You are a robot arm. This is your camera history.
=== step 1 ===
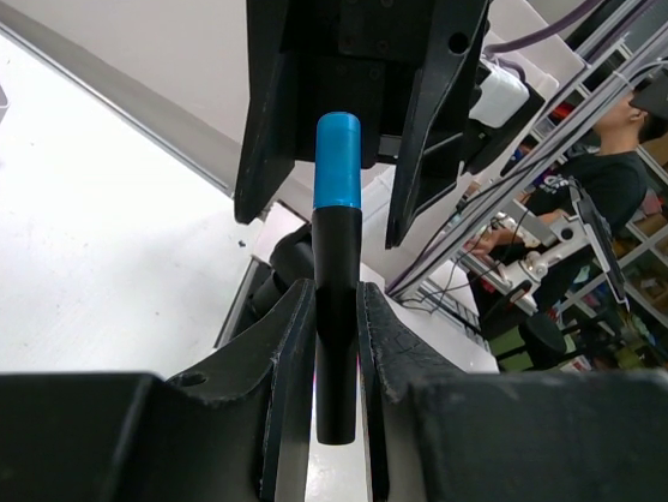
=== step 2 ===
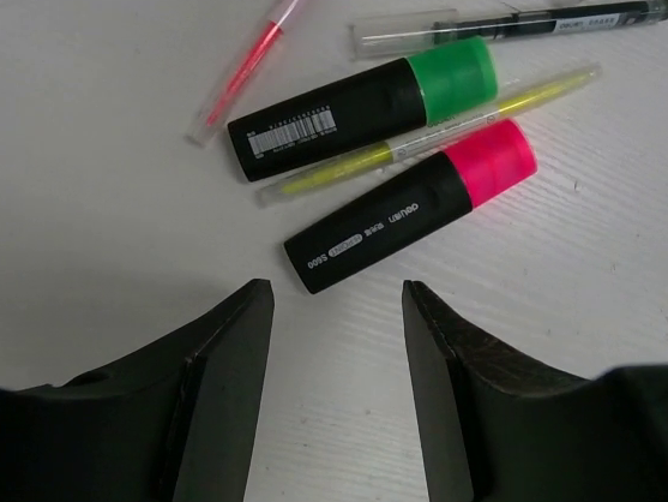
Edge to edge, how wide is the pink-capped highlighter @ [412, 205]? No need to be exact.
1 in
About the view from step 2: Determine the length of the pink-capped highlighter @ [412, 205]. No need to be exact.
4 in
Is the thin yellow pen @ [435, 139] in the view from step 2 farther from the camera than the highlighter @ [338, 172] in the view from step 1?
Yes
